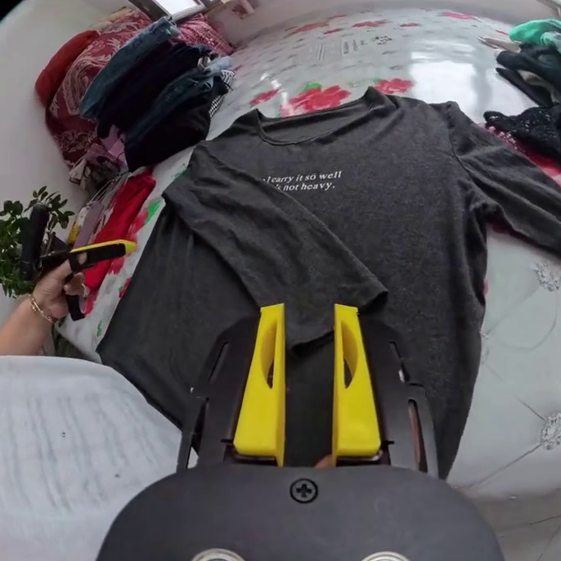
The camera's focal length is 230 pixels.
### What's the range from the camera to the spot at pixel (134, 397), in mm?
214 mm

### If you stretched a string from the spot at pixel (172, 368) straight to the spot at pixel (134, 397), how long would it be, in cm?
6 cm

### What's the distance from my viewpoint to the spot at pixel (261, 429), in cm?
6 cm

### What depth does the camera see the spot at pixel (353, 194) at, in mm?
232 mm

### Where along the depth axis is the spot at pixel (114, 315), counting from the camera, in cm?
36 cm

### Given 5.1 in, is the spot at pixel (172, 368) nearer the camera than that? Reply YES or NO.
NO

